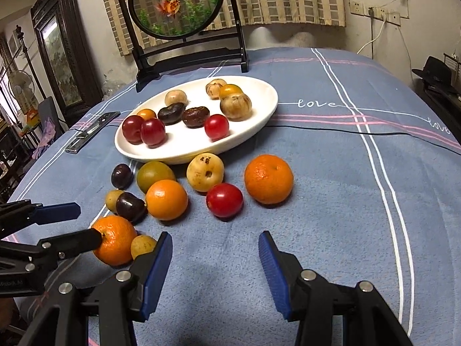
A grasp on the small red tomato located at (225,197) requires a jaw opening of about 2.9 cm.
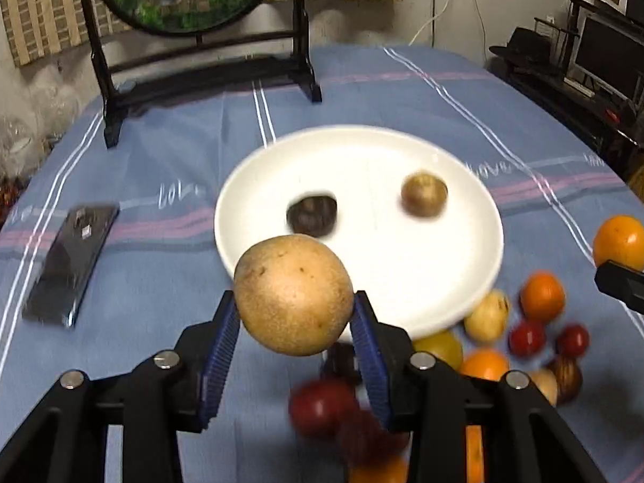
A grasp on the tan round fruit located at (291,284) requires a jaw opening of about 4.0 cm.
